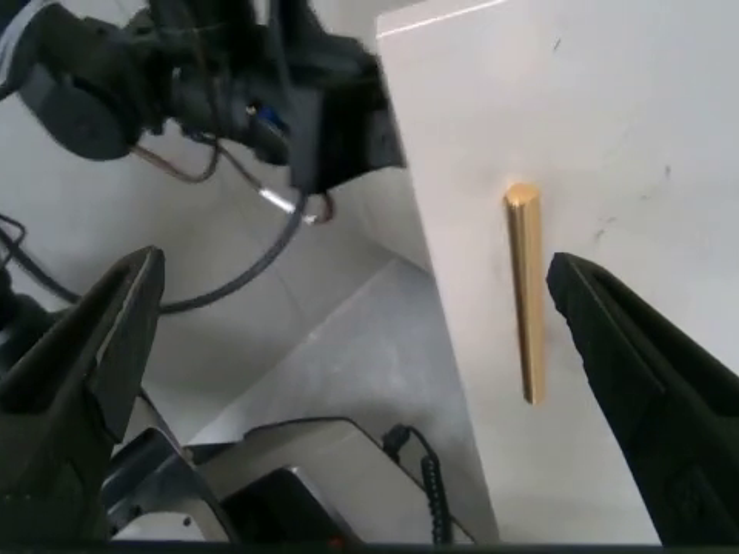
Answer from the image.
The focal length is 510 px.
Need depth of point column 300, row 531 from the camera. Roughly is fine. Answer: 653 mm
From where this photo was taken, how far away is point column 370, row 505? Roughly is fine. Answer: 658 mm
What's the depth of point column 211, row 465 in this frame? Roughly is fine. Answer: 730 mm
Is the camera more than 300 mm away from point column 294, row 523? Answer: yep
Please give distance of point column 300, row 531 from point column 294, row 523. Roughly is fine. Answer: 13 mm
